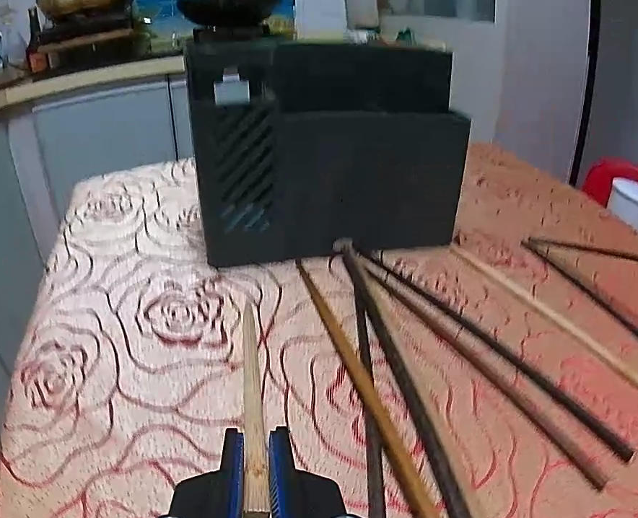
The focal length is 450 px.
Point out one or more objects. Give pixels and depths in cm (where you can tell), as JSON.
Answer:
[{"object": "rose-patterned tablecloth", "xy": [121, 361], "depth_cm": 24.2}, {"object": "black utensil holder", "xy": [330, 174], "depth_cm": 31.9}, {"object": "pale wooden chopstick", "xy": [252, 405]}]

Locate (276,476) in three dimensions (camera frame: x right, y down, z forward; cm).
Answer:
(-0.9, 5.1, 9.5)

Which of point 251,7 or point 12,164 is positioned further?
point 251,7

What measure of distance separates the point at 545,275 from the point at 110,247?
0.384m

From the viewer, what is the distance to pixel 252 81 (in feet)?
0.896

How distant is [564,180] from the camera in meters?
1.162

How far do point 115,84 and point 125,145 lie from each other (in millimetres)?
172

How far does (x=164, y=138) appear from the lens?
43.15 inches

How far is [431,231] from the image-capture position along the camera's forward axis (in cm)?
37.2

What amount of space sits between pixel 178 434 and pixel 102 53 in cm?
124.9

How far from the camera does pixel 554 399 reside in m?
0.231

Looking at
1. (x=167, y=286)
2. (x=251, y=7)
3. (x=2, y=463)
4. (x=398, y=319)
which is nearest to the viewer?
(x=2, y=463)

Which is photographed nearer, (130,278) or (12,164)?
(130,278)

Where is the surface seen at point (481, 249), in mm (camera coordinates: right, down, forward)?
(147, -12, 384)

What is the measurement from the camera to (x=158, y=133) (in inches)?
42.73

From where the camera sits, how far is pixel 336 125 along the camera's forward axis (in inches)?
11.80

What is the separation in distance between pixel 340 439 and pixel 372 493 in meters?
0.036

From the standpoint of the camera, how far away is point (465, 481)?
0.180m
